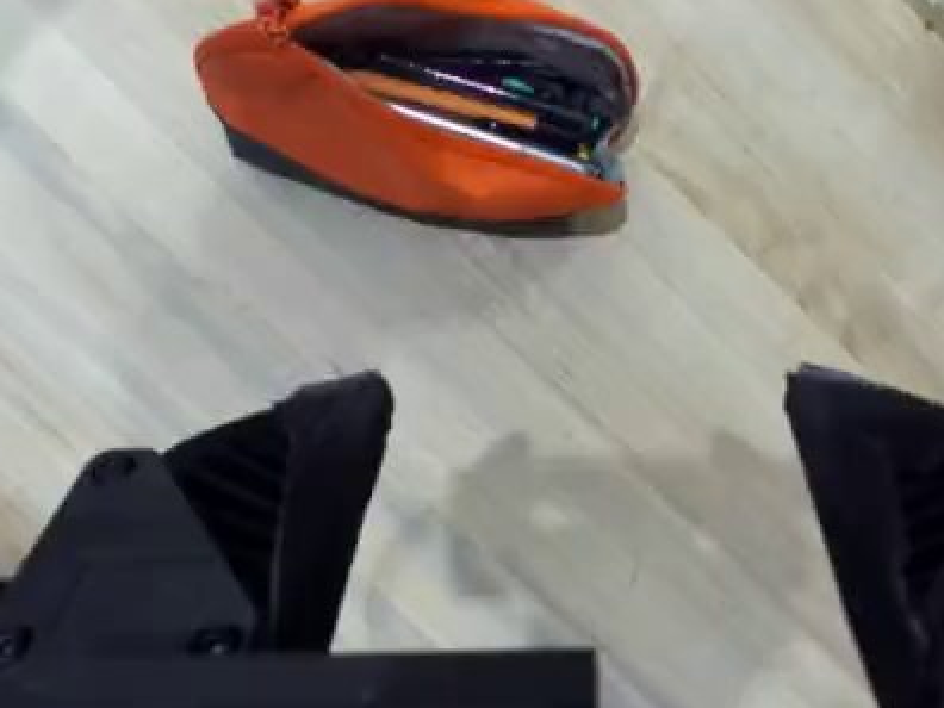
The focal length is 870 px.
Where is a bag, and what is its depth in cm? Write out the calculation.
Position in the image: (406, 118)
Opposite edges: (198, 75), (634, 125)
Apparent size = √((634 − 198)² + (125 − 75)²) = 439 px
Actual size ≈ 22.6 cm
Distance from the camera = focal length × actual size ÷ apparent size = 870 × 22.6 ÷ 439 = 44.8 cm
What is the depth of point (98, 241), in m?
0.487
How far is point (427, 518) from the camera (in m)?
0.487
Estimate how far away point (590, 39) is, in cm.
42.4
